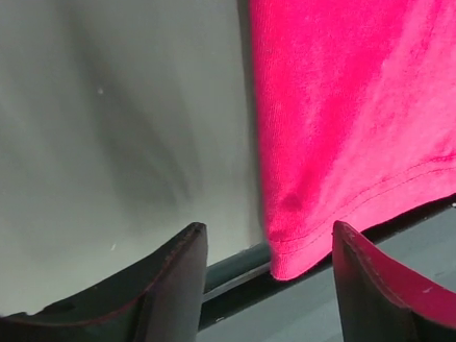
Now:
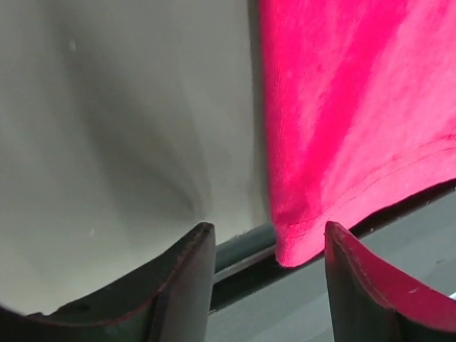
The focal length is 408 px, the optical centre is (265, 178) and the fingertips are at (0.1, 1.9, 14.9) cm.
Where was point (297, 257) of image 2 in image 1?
[290, 271]
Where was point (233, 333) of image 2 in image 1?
[239, 339]
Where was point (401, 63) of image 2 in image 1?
[387, 93]
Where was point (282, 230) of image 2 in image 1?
[276, 247]
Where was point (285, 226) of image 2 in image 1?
[279, 243]
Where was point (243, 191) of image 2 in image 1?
[239, 211]
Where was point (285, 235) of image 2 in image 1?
[278, 251]
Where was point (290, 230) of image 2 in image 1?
[283, 247]
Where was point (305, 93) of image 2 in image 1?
[295, 123]
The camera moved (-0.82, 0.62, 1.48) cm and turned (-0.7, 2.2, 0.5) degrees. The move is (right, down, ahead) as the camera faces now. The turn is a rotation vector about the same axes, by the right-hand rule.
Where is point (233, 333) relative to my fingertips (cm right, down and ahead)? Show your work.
Same point in image 1: (239, 339)
Lens distortion: too large to triangulate
Depth by eye ≈ 20.4 cm
Right of the camera = (x - centre x) × depth / focal length = (233 - 265) × 20.4 / 408 = -1.6 cm
Down from the camera = (y - centre y) × depth / focal length = (333 - 178) × 20.4 / 408 = 7.8 cm
From the fingertips = (right, down, depth) - fingertips = (-1.6, 7.8, 20.4) - (0.1, 1.9, 14.9) = (-1.7, 5.9, 5.5) cm
Is that point where the fingertips would close? no
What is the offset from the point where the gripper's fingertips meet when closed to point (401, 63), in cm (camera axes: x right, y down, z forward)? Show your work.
Same point in image 1: (387, 93)
Lens distortion: small
Corrected for the turn = (387, 93) rotated by (0.7, -2.2, -0.5) degrees = (370, 88)
Parallax in x = 370 - 401 = -31 px
Pixels from centre = 370 - 265 = 105 px
Depth = (focal length × move right - pixels from centre × move ahead) / parallax = (408 × (-0.82) - 105 × 1.48) / (-31) = (-334.56 - 155.4) / (-31) = -489.96 / (-31) = 15.8 cm
Right of the camera = (x - centre x) × depth / focal length = (401 - 265) × 15.8 / 408 = 5.3 cm
Down from the camera = (y - centre y) × depth / focal length = (63 - 178) × 15.8 / 408 = -4.5 cm
From the fingertips = (right, down, depth) - fingertips = (5.3, -4.5, 15.8) - (0.1, 1.9, 14.9) = (5.2, -6.4, 0.9) cm
Is that point where the fingertips would close? no
